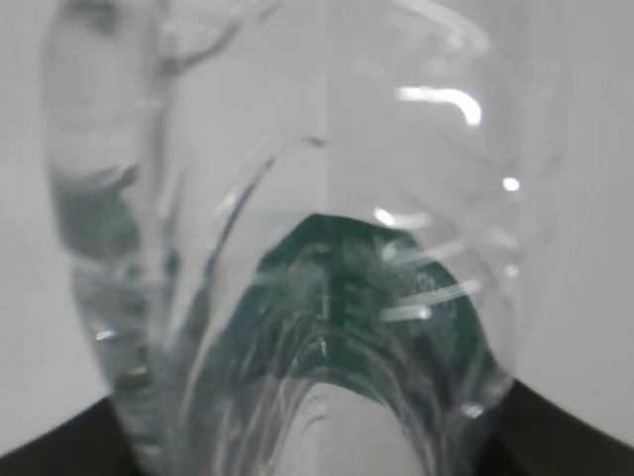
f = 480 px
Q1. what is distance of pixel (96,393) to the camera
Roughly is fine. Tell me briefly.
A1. Roughly 31 centimetres.

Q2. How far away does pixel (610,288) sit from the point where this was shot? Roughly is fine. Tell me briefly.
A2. Somewhere near 29 centimetres.

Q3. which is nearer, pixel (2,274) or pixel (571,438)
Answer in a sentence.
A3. Pixel (571,438) is nearer the lens.

